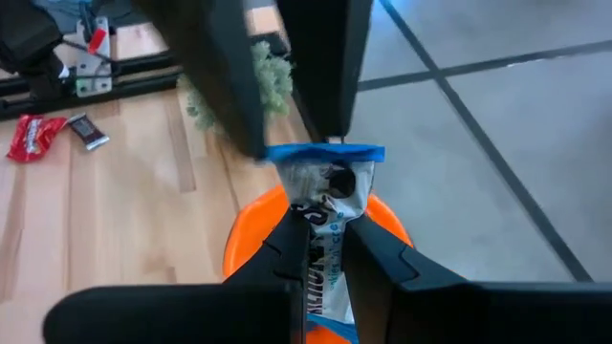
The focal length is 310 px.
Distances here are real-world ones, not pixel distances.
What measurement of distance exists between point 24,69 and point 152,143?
0.194 metres

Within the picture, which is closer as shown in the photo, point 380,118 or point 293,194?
point 293,194

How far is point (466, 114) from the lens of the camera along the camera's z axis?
5.529 ft

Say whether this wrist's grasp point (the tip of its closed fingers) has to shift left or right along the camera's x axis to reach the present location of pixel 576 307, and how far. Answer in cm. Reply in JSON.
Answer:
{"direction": "right", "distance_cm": 2.1}

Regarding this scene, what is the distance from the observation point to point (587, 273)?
126.8 centimetres

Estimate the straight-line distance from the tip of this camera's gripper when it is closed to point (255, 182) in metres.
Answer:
0.353

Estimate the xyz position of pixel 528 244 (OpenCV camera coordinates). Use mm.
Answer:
(962, 319, 1318)

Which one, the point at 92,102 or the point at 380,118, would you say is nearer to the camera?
the point at 92,102

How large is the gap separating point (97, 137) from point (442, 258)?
1256 mm

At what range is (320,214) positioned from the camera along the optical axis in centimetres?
9.0

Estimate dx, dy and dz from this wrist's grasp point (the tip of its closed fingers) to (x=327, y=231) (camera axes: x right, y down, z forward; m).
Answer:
(-0.004, 0.000, -0.017)

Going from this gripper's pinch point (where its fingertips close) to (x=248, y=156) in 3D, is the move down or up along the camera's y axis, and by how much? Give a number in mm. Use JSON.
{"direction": "up", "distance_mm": 22}

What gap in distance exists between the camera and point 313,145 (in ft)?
0.282

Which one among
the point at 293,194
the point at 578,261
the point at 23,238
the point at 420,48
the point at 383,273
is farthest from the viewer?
the point at 420,48

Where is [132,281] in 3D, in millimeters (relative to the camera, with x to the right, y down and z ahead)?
(-208, 135, 372)

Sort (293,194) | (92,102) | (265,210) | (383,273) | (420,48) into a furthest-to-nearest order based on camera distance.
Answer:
(420,48) → (92,102) → (265,210) → (293,194) → (383,273)

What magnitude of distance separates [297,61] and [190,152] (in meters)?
0.402

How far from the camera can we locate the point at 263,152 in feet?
0.265

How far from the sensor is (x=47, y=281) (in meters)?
0.366

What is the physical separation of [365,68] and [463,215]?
38.60 inches

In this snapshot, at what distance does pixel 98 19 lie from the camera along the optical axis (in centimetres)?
57.3

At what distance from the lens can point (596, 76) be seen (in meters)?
1.902

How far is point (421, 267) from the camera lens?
65 millimetres

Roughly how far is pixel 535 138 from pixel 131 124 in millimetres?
1888

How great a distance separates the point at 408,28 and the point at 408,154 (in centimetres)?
104.1

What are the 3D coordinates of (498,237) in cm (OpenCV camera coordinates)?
(83.8, 29.2, 132.7)

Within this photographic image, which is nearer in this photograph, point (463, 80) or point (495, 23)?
point (463, 80)
